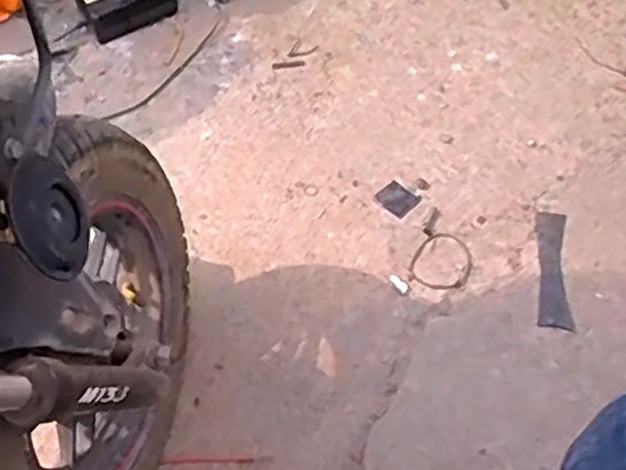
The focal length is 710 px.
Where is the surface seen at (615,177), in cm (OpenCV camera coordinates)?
(38.8, -7.4, 95.7)

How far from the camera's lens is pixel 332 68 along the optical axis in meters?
1.083

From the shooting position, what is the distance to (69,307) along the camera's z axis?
0.462 m

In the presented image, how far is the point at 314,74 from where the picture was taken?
1.079 m

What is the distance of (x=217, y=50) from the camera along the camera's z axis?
1102 millimetres

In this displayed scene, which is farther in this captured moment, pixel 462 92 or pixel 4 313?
pixel 462 92

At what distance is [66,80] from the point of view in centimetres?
107.1

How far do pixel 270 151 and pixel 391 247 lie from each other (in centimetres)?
22.8

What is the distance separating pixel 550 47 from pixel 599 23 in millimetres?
90

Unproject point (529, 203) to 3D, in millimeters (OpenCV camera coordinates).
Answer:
(277, -40, 942)

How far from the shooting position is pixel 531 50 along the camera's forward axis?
3.630ft

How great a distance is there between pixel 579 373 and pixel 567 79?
486 millimetres

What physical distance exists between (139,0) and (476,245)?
2.055 feet

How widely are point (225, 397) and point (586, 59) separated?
29.13 inches

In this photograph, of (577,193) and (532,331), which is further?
(577,193)

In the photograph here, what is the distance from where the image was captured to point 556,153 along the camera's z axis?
99.2 cm

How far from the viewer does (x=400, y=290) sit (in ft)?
2.848

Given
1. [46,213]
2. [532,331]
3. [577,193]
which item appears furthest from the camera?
[577,193]

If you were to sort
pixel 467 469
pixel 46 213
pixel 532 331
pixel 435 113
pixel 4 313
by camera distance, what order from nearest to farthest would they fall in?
pixel 46 213
pixel 4 313
pixel 467 469
pixel 532 331
pixel 435 113

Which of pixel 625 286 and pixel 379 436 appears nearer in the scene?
pixel 379 436

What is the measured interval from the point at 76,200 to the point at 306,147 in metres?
0.626

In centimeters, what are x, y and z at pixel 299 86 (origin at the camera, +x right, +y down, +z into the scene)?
(-2.1, -22.1, 106.6)

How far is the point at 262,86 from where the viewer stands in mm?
1065
